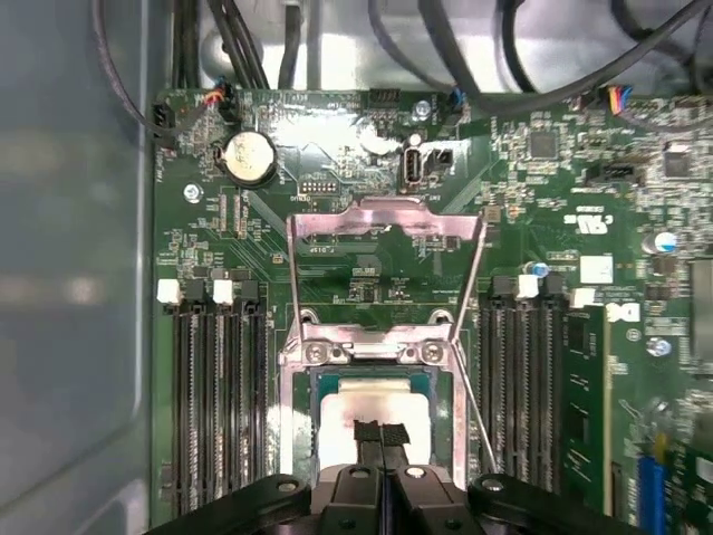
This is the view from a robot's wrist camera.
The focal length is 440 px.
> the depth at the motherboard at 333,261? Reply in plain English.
The depth of the motherboard at 333,261 is 18.5 cm.
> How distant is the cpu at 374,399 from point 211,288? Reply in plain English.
The straight-line distance between point 211,288 and the cpu at 374,399 is 7.7 cm.
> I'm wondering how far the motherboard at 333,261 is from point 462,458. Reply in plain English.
The motherboard at 333,261 lies at a distance from point 462,458 of about 9.8 cm.
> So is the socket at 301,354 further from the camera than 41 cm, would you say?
no
